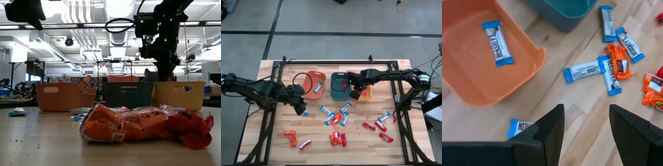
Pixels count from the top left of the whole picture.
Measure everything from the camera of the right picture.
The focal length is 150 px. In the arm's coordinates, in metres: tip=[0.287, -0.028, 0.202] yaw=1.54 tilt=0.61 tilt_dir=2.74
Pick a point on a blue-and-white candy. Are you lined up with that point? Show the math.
Blue-and-white candy: pixel (520, 125)
Where the gripper would land if it went straight down: (553, 115)
Gap right in the image ~ -0.064 m
Gap up in the image ~ -0.021 m
Image right, in the arm's axes = (cos(yaw), sin(yaw)) = (cos(1.54), sin(1.54)) = (0.031, 1.000)
Image up, in the arm's axes = (-sin(yaw), cos(yaw)) = (-1.000, 0.031)
Move = gap right * image right + gap up * image up = -0.064 * (0.031, 1.000) + (-0.021) * (-1.000, 0.031) = (0.019, -0.065) m
Target = tip + move = (0.287, -0.028) + (0.019, -0.065) = (0.306, -0.093) m
Distance to move = sqrt(0.019**2 + (-0.065)**2) = 0.068 m
Lined up (within 0.02 m)? 0.068 >= 0.02, so no
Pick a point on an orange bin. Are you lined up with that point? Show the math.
Orange bin: pixel (467, 60)
Where the gripper would land if it went straight down: (553, 115)
Gap right in the image ~ -0.171 m
Gap up in the image ~ 0.102 m
Image right, in the arm's axes = (cos(yaw), sin(yaw)) = (cos(1.54), sin(1.54)) = (0.031, 1.000)
Image up, in the arm's axes = (-sin(yaw), cos(yaw)) = (-1.000, 0.031)
Move = gap right * image right + gap up * image up = -0.171 * (0.031, 1.000) + 0.102 * (-1.000, 0.031) = (-0.107, -0.168) m
Target = tip + move = (0.287, -0.028) + (-0.107, -0.168) = (0.180, -0.196) m
Distance to move = sqrt((-0.107)**2 + (-0.168)**2) = 0.199 m
Lined up (within 0.02 m)? 0.199 >= 0.02, so no
